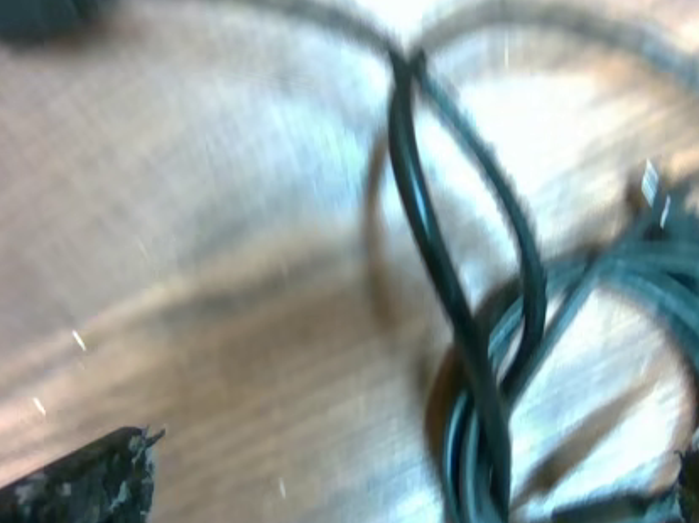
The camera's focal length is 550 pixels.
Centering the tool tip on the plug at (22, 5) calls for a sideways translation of 9.6 centimetres left.
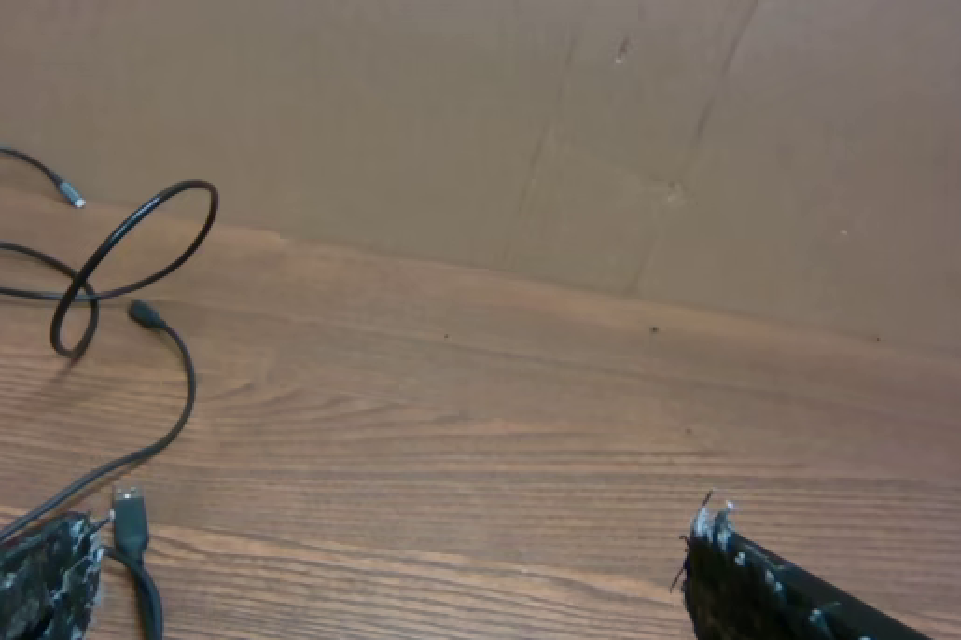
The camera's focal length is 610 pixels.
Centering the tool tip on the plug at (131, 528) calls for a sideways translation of 12.4 centimetres left.
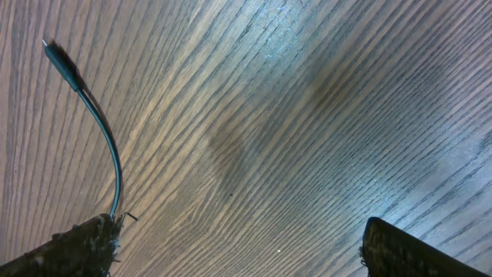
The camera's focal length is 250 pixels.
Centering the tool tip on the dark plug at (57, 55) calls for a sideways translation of 13.7 centimetres left.
